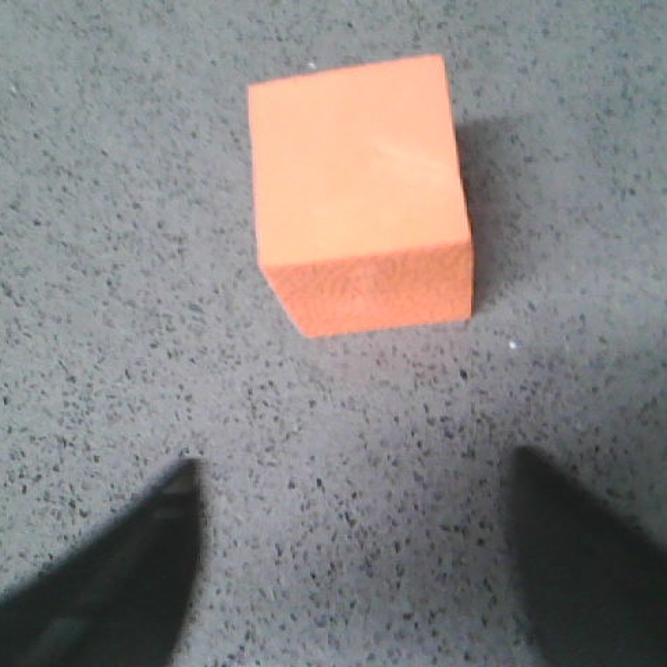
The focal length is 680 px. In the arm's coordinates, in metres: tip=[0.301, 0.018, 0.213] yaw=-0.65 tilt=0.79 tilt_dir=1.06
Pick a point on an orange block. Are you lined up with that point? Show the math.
Orange block: at (366, 243)
Spot straight below the gripper: (421, 557)
Gap right in the picture ≈ -0.005 m
Gap up in the picture ≈ 0.076 m
Picture right, in the arm's axes = (cos(yaw), sin(yaw)) = (cos(-0.65), sin(-0.65)) = (0.796, -0.605)
Picture up, in the arm's axes = (-sin(yaw), cos(yaw)) = (0.605, 0.796)
Move = gap right · picture right + gap up · picture up = -0.005 · (0.796, -0.605) + 0.076 · (0.605, 0.796) = (0.042, 0.064) m
Target = tip + move = (0.301, 0.018) + (0.042, 0.064) = (0.343, 0.082) m
Distance to move = √(0.042² + 0.064²) = 0.077 m
Lined up (within 0.02 m)? 0.077 ≥ 0.02, so no
